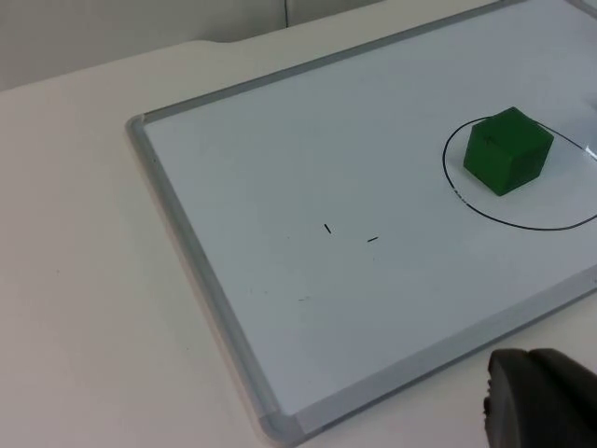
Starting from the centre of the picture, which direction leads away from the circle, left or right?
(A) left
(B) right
A
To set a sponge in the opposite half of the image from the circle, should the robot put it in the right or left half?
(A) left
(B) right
A
